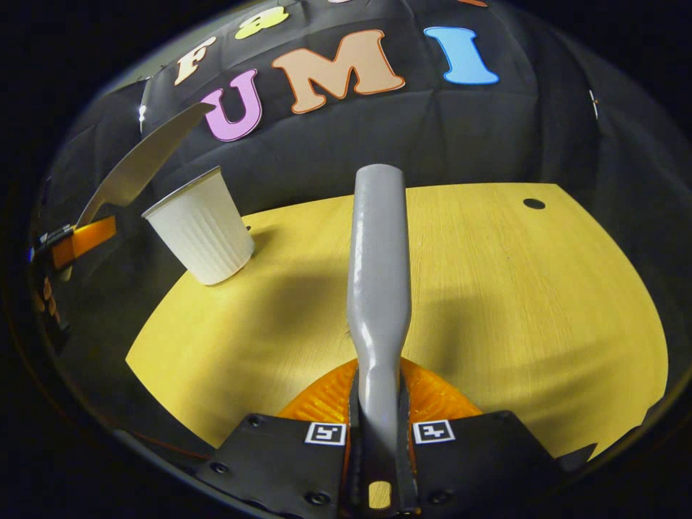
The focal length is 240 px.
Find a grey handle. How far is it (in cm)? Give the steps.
Location: (378, 311)
Edges: (347, 309), (410, 309)
Apparent size = 410 - 347 = 63 px
True size: about 2.9 cm
Distance from the camera = focal length * true size / apparent size = 240 * 2.9 / 63 = 11.0 cm
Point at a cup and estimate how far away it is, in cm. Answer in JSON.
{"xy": [195, 220], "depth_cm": 31.2}
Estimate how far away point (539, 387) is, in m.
0.160
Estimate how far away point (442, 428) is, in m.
0.065
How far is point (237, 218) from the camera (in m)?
0.401
